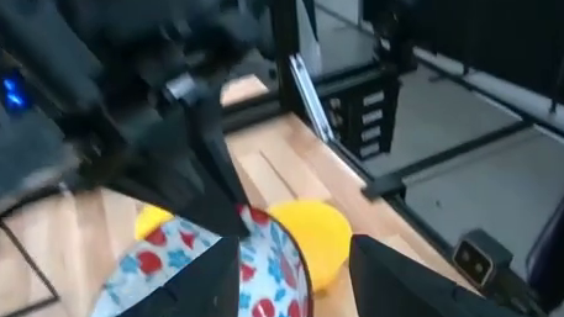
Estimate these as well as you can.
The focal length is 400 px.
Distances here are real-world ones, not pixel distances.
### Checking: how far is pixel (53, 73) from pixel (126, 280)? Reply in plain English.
The segment joining pixel (53, 73) and pixel (126, 280) has a length of 0.123 m.

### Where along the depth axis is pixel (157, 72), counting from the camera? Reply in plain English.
The depth at pixel (157, 72) is 0.177 m.

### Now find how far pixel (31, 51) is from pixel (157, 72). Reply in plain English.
distance from pixel (157, 72) to pixel (31, 51) is roughly 0.049 m

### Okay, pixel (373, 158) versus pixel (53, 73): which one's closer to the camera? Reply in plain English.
Measured from the camera, the closer of pixel (373, 158) and pixel (53, 73) is pixel (53, 73).

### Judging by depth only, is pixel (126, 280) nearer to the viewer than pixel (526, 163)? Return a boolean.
true

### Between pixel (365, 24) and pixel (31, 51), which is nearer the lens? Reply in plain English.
For pixel (31, 51) versus pixel (365, 24), closer to the camera is pixel (31, 51).

